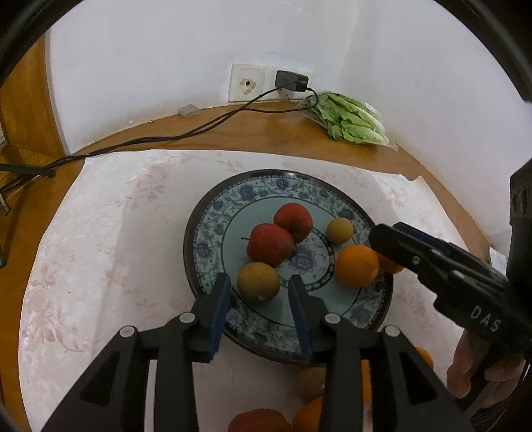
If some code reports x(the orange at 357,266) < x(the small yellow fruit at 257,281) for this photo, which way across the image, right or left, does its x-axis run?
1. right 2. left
2

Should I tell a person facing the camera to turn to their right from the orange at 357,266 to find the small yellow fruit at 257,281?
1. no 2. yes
2

